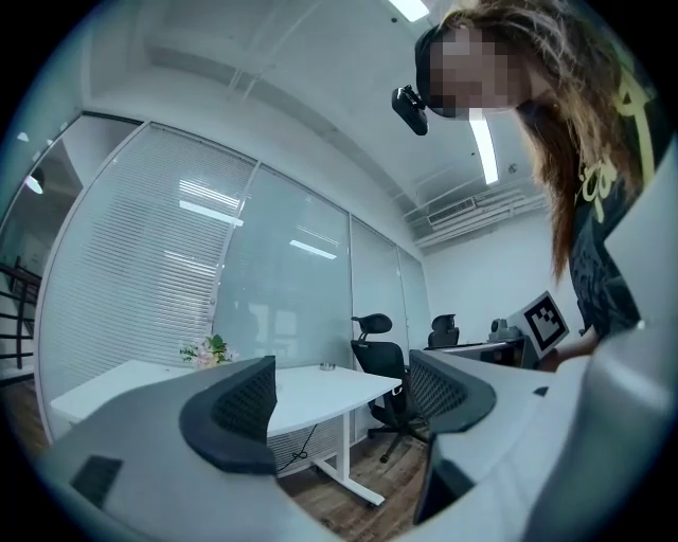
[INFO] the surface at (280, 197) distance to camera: 1.2 m
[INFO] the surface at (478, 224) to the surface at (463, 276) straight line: 1.0 m
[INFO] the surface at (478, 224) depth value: 2.4 m
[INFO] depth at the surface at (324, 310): 1.2 m
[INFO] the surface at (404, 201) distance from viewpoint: 3.0 m
